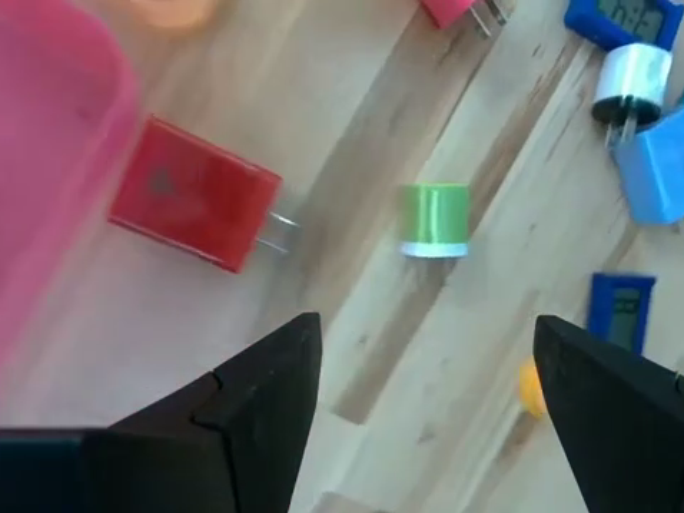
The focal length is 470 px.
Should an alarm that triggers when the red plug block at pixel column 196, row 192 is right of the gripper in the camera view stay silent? Yes
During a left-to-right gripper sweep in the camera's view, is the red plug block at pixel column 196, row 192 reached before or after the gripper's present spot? Before
